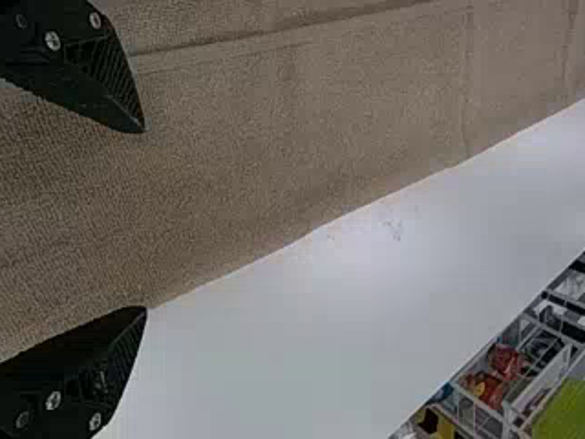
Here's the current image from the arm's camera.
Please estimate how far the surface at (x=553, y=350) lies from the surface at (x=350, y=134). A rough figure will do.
95 inches
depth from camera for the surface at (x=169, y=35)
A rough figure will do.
9 inches
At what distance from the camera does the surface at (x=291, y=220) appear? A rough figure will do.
12 inches
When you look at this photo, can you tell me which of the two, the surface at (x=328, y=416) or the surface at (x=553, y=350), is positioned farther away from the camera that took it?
the surface at (x=553, y=350)
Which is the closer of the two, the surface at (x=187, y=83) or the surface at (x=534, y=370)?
the surface at (x=187, y=83)
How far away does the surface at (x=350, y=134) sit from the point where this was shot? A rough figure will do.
12 inches
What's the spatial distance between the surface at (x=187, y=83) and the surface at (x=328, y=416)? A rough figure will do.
14 inches
